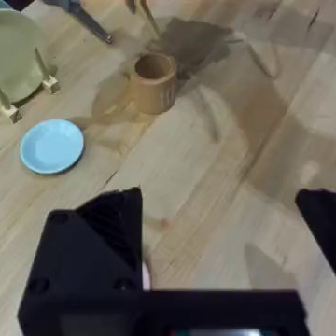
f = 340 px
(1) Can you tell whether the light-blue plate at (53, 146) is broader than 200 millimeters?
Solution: No
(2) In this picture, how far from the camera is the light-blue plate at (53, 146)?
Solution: It's about 430 millimeters away.
